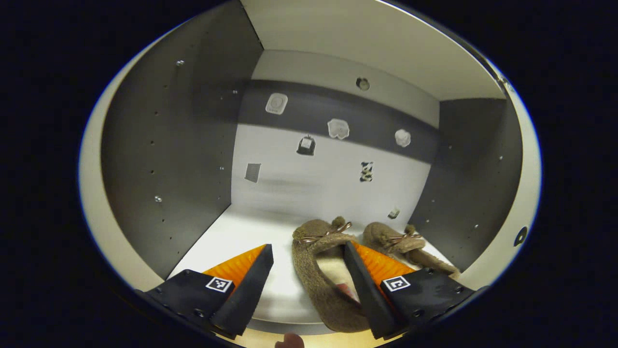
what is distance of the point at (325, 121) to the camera approximately 29.0 cm
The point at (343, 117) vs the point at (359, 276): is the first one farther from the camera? yes
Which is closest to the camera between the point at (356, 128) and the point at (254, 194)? the point at (356, 128)
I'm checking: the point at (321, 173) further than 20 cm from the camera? yes
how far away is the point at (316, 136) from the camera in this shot approximately 30.0 cm
